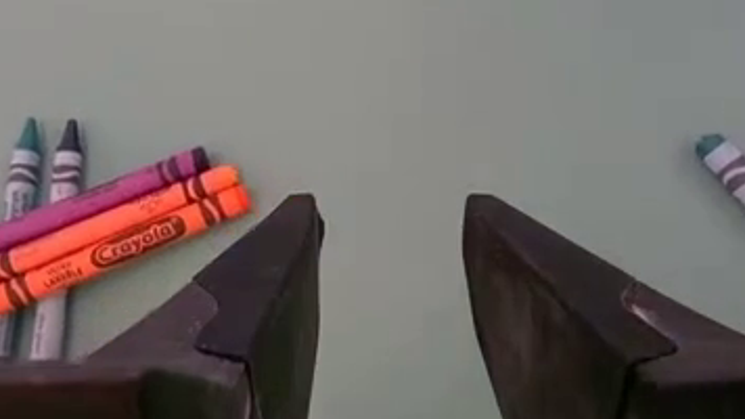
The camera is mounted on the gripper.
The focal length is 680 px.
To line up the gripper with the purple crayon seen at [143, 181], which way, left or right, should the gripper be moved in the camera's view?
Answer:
left
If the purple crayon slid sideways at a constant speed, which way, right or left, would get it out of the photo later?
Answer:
right
